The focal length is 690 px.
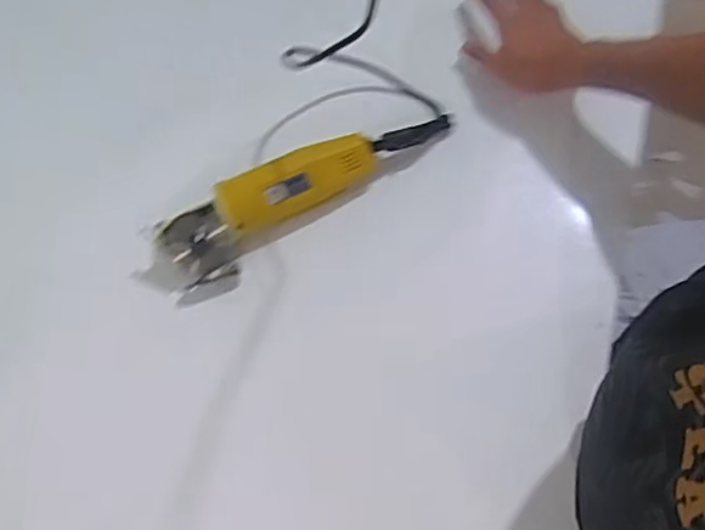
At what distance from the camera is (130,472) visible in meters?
0.639

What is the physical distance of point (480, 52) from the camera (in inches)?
30.40

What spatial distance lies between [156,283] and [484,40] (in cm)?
44.7

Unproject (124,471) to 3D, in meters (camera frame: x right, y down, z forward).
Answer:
(-0.211, 0.191, 0.639)

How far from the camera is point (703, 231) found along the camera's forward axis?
5.113 feet

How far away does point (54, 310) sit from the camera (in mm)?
775

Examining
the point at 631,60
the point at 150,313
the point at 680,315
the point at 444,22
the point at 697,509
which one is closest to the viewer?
the point at 697,509

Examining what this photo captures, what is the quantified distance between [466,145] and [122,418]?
456mm

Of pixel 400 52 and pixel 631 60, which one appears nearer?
pixel 631 60

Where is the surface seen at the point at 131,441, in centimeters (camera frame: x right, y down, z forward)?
(-20.8, 16.7, 65.2)

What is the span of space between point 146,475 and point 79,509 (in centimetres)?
6.4

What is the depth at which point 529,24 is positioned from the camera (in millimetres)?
783

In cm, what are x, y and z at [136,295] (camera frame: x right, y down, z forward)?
(-22.8, 3.3, 73.0)

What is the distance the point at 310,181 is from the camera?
0.717 m

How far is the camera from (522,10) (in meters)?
0.792

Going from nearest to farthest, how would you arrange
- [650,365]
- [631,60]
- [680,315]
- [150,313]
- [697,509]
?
[697,509] → [650,365] → [680,315] → [631,60] → [150,313]

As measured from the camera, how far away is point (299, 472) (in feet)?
2.154

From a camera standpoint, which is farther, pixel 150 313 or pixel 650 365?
pixel 150 313

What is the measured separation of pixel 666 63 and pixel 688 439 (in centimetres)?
36.6

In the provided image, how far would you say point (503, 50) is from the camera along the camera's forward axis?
2.525 ft

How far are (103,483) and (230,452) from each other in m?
0.117

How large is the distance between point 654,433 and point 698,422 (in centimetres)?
3.9
